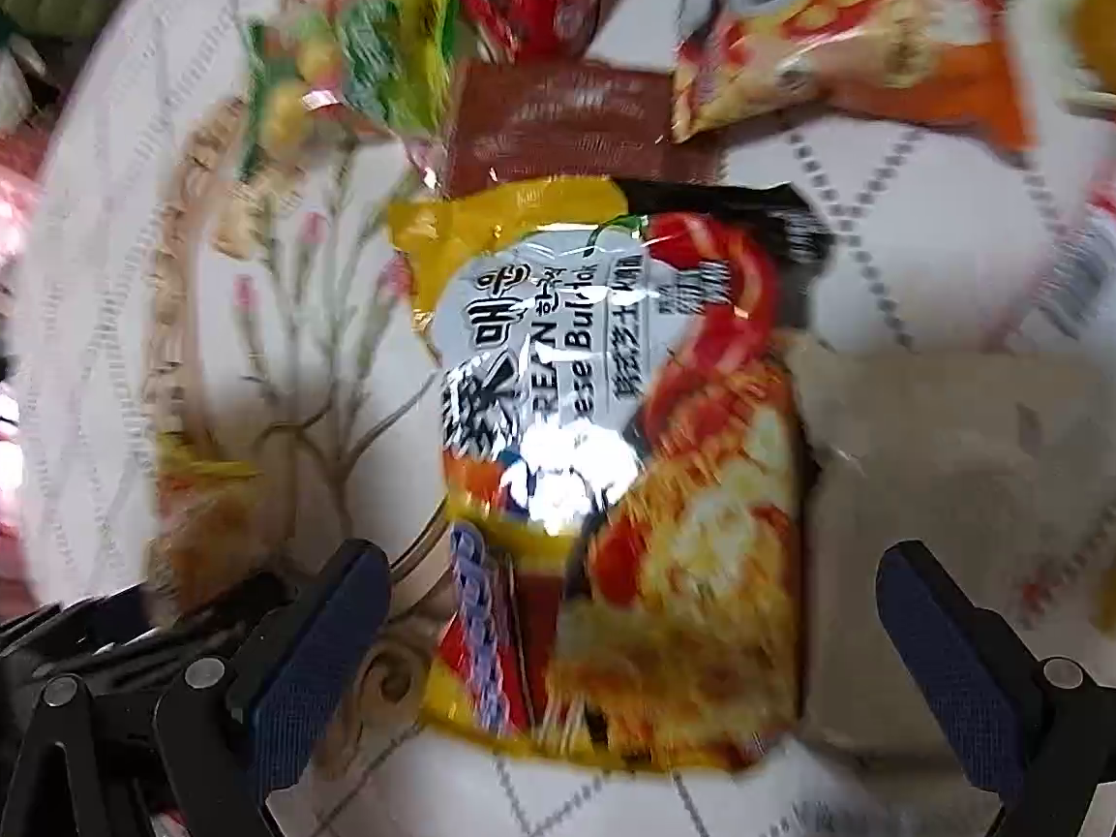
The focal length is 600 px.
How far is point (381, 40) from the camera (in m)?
0.161
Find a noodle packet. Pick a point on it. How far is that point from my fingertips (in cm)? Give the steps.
Where the fingertips would meet: pixel (636, 538), depth ≈ 12.9 cm
Noodle packet: pixel (622, 440), depth ≈ 13.9 cm
Ahead = object depth - fingertip depth = 13.9 - 12.9 = 1.0 cm
Right of the fingertips ≈ -0.3 cm
Down from the fingertips ≈ -2.1 cm
Distance = sqrt(ahead^2 + right^2 + down^2) = sqrt(1.0^2 + (-0.3)^2 + (-2.1)^2) = 2.3 cm
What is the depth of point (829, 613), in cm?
13.0
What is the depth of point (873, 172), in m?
0.131
